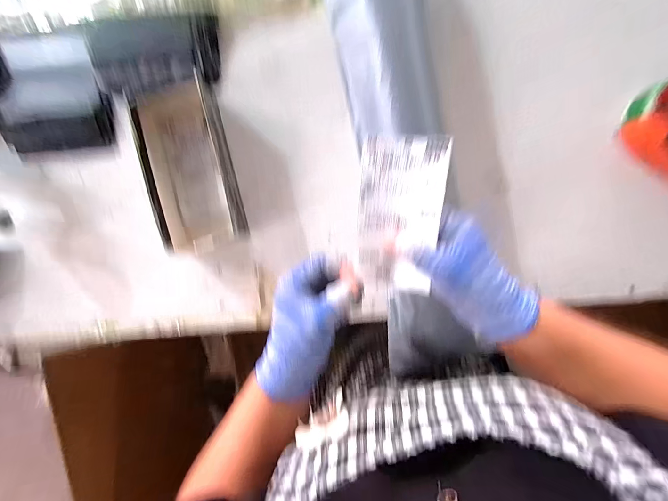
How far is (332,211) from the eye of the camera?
450 mm

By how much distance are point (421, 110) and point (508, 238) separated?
208mm

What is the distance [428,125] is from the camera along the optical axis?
37.2cm

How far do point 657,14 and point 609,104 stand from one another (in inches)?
4.18

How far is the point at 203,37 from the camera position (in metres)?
0.434

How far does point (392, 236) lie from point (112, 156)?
0.444m

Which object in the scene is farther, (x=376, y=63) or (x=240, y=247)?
(x=240, y=247)

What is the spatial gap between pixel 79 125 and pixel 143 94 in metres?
0.112

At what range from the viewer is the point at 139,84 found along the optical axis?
0.445 meters

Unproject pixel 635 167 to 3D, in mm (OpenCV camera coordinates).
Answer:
(409, -113, 424)

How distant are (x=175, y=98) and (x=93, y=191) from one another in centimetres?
18.4

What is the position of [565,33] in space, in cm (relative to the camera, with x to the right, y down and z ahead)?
(32.8, -30.8, 44.3)

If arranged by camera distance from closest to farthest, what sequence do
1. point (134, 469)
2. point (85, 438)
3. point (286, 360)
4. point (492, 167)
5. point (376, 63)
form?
point (286, 360) → point (376, 63) → point (492, 167) → point (85, 438) → point (134, 469)

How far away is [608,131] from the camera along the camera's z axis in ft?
1.381

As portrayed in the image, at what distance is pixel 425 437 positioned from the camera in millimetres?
213

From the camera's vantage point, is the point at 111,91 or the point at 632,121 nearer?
the point at 632,121

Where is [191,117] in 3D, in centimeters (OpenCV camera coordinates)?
(-20.7, -19.4, 45.4)

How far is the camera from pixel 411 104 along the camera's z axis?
36.9 centimetres

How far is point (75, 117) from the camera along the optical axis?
45.9 centimetres

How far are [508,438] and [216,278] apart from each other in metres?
0.397

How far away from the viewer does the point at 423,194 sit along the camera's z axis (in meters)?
0.282

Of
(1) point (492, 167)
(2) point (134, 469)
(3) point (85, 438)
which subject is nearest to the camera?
(1) point (492, 167)

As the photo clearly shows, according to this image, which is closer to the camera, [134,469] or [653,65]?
[653,65]
